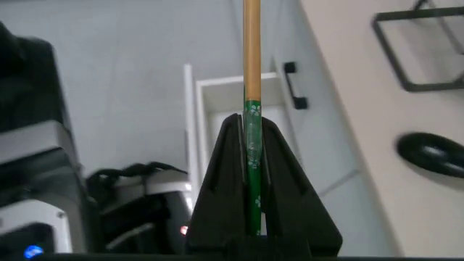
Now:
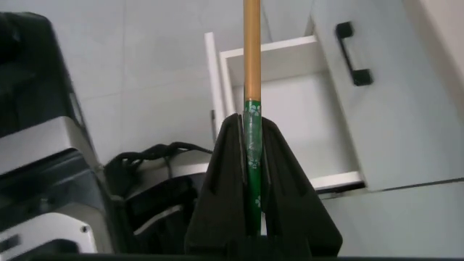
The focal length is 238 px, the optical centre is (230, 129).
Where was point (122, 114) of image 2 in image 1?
[104, 135]
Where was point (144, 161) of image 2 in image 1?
[121, 178]
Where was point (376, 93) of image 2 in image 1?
[313, 117]
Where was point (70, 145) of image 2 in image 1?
[57, 144]
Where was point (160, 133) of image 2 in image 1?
[140, 155]
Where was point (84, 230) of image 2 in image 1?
[60, 216]
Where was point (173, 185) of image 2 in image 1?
[147, 203]
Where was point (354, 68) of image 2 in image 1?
[295, 95]
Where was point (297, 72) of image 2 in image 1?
[264, 102]
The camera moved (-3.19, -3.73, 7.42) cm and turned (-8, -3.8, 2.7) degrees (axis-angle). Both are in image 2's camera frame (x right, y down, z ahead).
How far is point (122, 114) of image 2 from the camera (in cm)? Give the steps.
Match in image 1: (104, 135)
Lens distortion: small
With the camera's turn undone = (104, 135) rotated by (8, 3.8, -2.7) degrees = (123, 107)
Disparity in y = 107 − 114 = -7 px, too small to triangulate
Depth by eye ≈ 113.4 cm
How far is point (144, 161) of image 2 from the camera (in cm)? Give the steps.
Match in image 1: (121, 178)
Lens distortion: small
With the camera's turn undone = (121, 178) rotated by (8, 3.8, -2.7) degrees = (143, 148)
Disparity in y = 148 − 161 = -13 px
Pixels from centre = 148 − 129 = 19 px
Depth = (focal length × move down − pixels from centre × move ahead) / disparity = (238 × (-3.73) − 19 × 7.42) / (-13) = (-887.74 − 140.98) / (-13) = -1028.72 / (-13) = 79.1 cm
